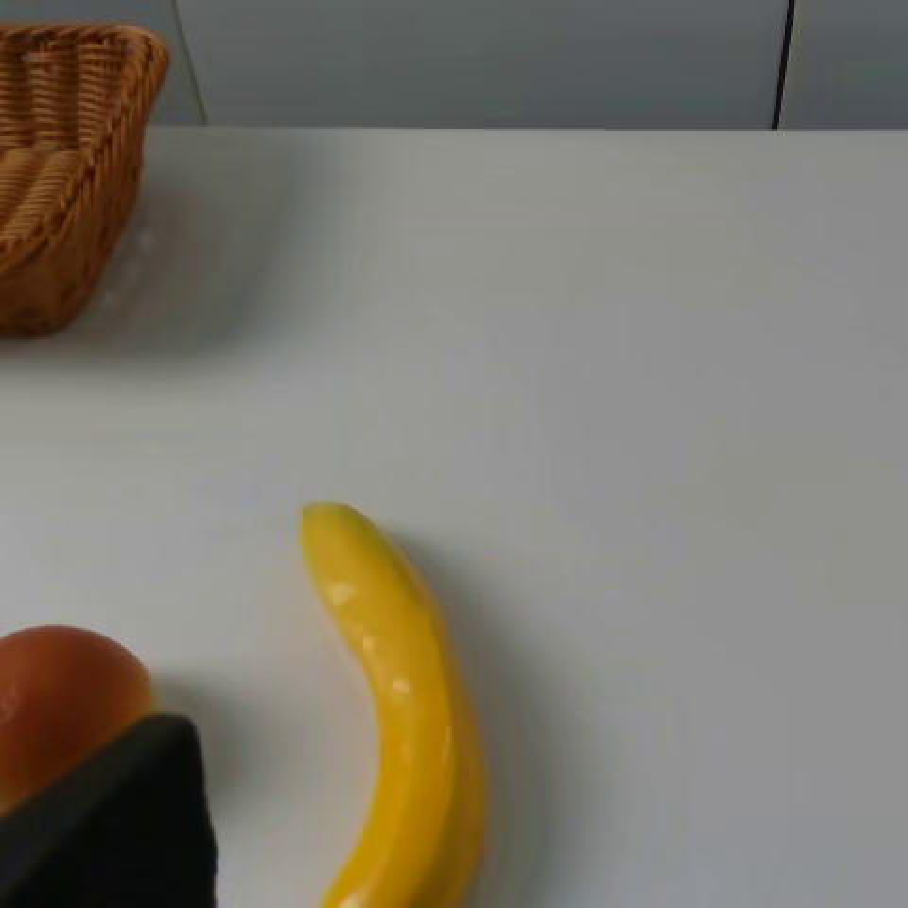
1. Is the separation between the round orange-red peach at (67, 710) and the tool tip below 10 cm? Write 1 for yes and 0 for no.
0
